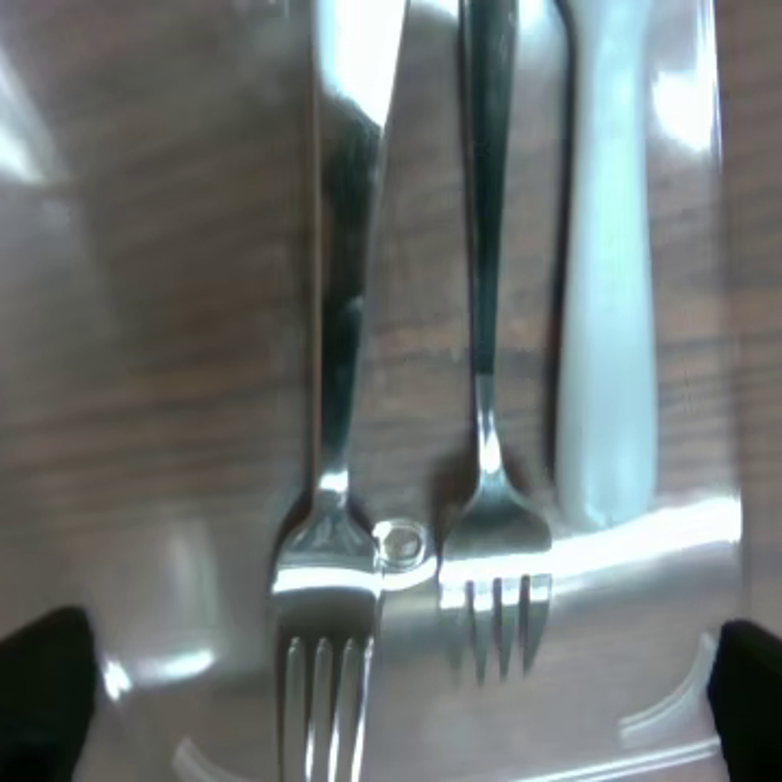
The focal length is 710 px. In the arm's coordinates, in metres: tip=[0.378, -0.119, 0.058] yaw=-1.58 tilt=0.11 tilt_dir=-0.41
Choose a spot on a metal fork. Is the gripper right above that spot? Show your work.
Metal fork: at (494, 578)
Going straight down, the gripper lands at: (389, 444)
Error right in the picture ≈ 0.024 m
Error up in the picture ≈ -0.036 m
Picture right, in the arm's axes = (cos(yaw), sin(yaw)) = (cos(-1.58), sin(-1.58)) = (-0.009, -1.000)
Picture up, in the arm's axes = (-sin(yaw), cos(yaw)) = (1.000, -0.009)
Move = error right × picture right + error up × picture up = 0.024 × (-0.009, -1.000) + (-0.036) × (1.000, -0.009) = (-0.036, -0.024) m
New position = tip + move = (0.378, -0.119) + (-0.036, -0.024) = (0.342, -0.143) m
Distance to move = √((-0.036)² + (-0.024)²) = 0.043 m
Lined up (within 0.02 m)? 0.043 ≥ 0.02, so no
